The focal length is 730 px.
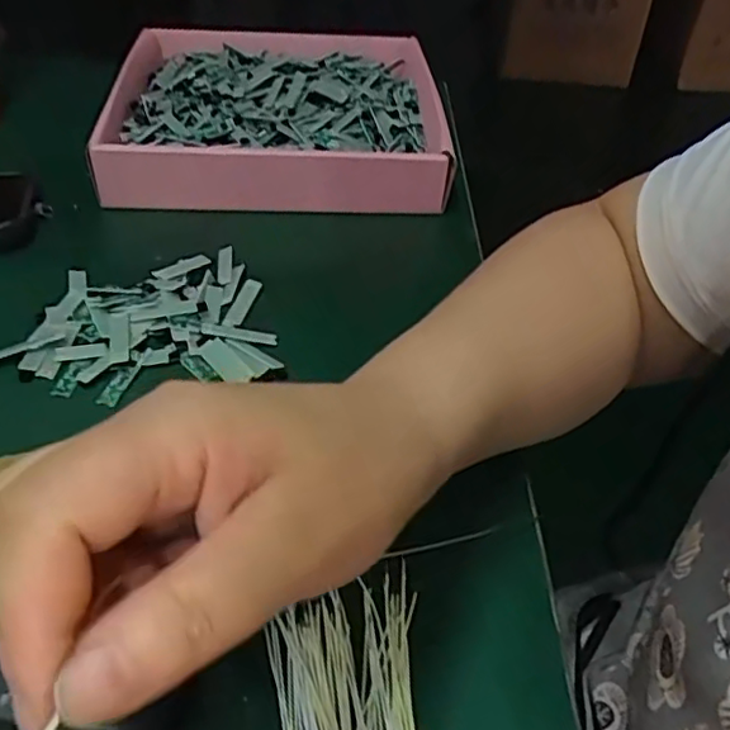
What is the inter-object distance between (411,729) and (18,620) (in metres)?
0.134

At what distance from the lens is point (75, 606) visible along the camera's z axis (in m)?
0.136

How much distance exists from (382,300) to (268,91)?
199mm

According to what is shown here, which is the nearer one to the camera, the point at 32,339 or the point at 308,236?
the point at 32,339

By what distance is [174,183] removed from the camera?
43.1cm

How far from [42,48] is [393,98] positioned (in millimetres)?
389

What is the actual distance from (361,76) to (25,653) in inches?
20.86

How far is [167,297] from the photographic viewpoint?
360 mm

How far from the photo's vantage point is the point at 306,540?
15.8cm

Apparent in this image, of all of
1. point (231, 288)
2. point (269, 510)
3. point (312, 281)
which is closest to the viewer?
point (269, 510)

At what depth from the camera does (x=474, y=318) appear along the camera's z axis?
266mm

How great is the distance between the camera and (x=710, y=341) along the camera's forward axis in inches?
12.06

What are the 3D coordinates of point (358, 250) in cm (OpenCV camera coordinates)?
(-0.5, -7.5, 47.7)

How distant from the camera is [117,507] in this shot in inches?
5.61

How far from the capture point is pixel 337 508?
0.163 metres

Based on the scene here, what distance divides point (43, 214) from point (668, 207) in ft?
1.121

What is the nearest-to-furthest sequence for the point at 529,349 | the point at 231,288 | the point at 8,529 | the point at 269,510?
the point at 8,529
the point at 269,510
the point at 529,349
the point at 231,288

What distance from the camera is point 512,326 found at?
0.262 meters

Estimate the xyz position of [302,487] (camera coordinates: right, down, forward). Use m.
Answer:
(-0.014, 0.027, 0.161)

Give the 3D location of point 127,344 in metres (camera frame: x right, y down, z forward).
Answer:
(-0.111, -0.010, 0.340)

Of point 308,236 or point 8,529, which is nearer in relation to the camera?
point 8,529

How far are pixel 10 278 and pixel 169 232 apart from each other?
0.104 meters

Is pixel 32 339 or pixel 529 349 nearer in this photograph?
pixel 529 349
